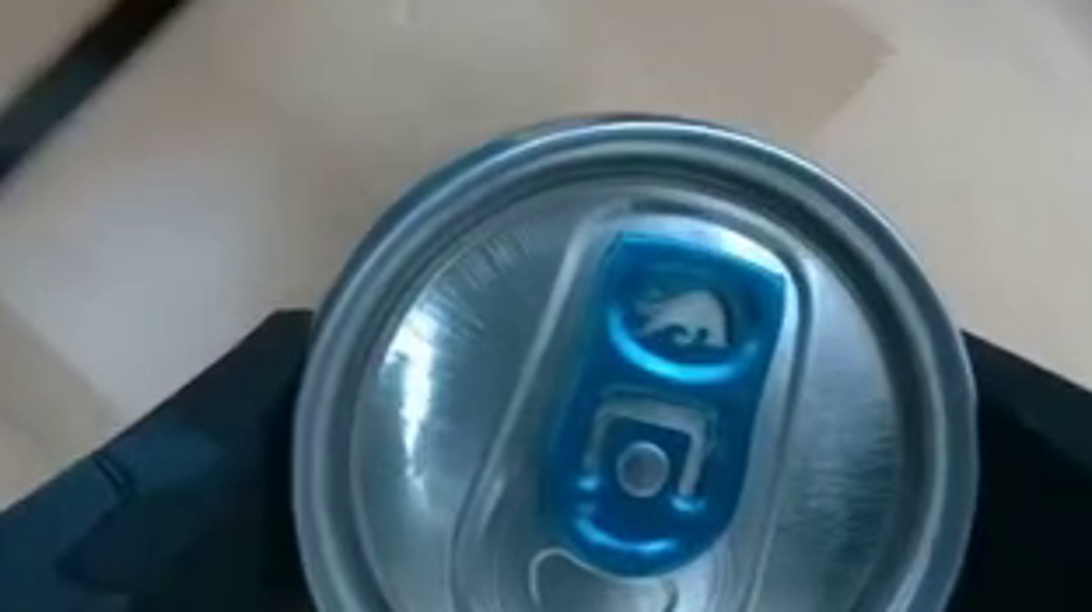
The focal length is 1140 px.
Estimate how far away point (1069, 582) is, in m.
0.077
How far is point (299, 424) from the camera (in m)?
0.086
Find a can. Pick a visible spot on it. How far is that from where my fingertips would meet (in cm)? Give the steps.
Where the fingertips would meet: at (645, 378), depth ≈ 10.9 cm
Can: at (635, 470), depth ≈ 8.4 cm
Forward = object depth - fingertip depth = 8.4 - 10.9 = -2.5 cm
Right of the fingertips ≈ -0.3 cm
Down from the fingertips ≈ 0.3 cm
Straight-line distance = √(forward² + right² + down²) = √((-2.5)² + (-0.3)² + 0.3²) = 2.5 cm
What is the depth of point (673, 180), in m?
0.087
